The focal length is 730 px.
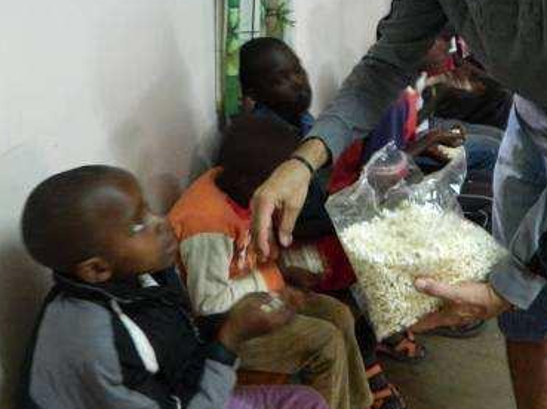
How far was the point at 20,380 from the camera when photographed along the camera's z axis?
46.7 inches

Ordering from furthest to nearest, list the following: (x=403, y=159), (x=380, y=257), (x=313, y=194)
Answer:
(x=313, y=194) → (x=403, y=159) → (x=380, y=257)

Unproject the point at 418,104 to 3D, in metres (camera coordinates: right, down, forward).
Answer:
(0.48, -0.33, 2.39)

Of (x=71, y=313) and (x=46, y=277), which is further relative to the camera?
(x=46, y=277)

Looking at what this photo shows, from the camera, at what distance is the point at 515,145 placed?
4.01 feet

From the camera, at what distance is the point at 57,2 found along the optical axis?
1.18m

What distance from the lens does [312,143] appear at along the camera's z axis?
1.18 m

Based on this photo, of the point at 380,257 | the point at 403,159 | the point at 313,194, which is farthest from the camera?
the point at 313,194

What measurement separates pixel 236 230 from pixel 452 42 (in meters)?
1.59

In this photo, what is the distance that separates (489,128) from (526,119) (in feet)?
3.92

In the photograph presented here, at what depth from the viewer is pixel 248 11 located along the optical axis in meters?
1.70

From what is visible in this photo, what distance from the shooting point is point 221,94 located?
1.77m

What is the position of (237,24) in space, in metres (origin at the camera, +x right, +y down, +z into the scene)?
(-0.08, -0.42, 1.68)

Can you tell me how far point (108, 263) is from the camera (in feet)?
3.68

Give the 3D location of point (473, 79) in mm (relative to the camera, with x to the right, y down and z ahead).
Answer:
(695, -434, 2465)

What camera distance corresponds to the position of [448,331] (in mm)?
2020

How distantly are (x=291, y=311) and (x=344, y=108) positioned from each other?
0.38m

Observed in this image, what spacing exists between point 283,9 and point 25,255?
0.90 m

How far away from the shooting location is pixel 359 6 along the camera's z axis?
252 centimetres

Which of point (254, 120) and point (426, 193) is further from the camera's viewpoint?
point (254, 120)

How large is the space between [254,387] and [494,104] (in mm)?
1424

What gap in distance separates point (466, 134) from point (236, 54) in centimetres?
83
